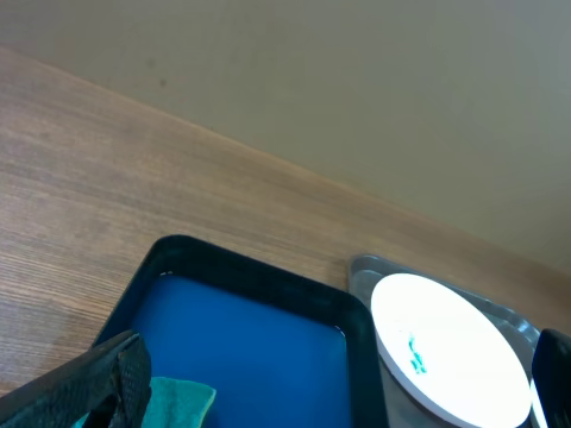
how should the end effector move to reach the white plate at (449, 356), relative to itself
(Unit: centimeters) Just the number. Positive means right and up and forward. +11.2, -23.7, +22.5
